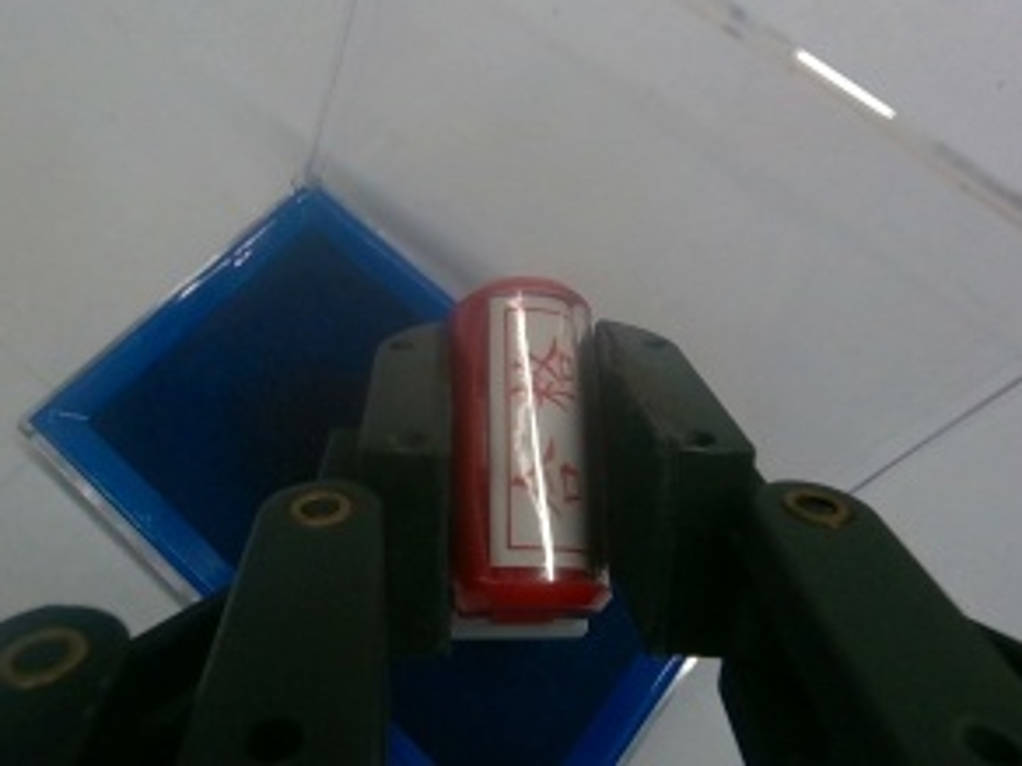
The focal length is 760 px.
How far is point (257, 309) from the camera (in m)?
0.171
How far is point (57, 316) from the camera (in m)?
0.182
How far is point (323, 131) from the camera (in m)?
0.209
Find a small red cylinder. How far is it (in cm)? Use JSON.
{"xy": [530, 578], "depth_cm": 9.0}
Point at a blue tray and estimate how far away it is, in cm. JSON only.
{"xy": [190, 424], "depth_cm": 16.0}
